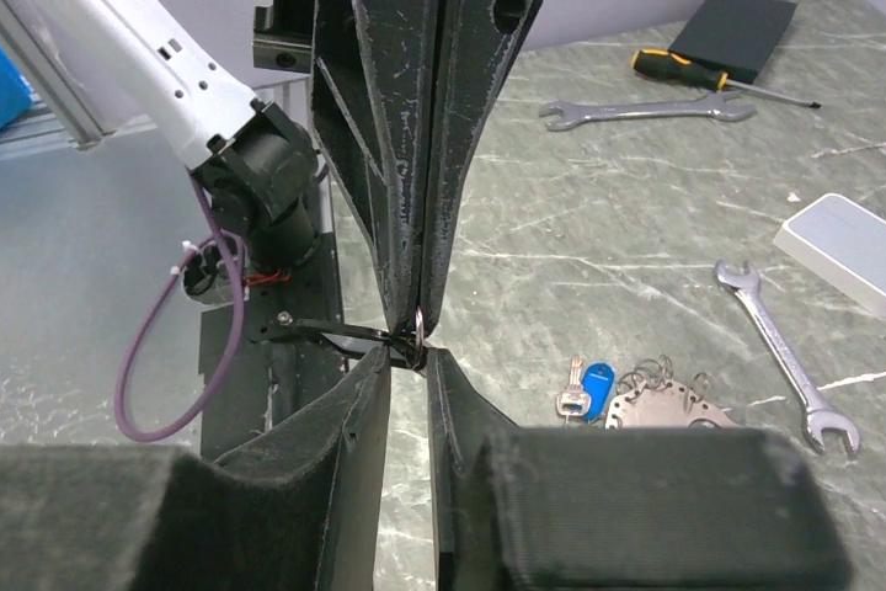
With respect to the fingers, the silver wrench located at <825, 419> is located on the right.
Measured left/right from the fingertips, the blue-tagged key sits fourteen centimetres to the right.
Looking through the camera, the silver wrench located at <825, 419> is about thirty-seven centimetres away.
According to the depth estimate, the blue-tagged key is forty-one centimetres from the camera.
